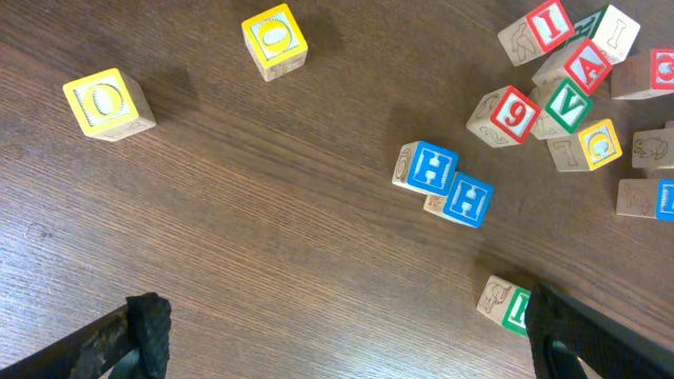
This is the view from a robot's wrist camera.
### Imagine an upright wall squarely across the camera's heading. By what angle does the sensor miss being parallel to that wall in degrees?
80

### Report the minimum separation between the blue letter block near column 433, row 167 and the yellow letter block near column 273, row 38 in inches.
3.5

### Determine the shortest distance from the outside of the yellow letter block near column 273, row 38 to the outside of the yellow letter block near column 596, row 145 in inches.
7.8

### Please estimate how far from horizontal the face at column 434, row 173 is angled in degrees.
1

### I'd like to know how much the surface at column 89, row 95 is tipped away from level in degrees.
3

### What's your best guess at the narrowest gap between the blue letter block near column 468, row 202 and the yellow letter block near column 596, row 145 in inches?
3.0

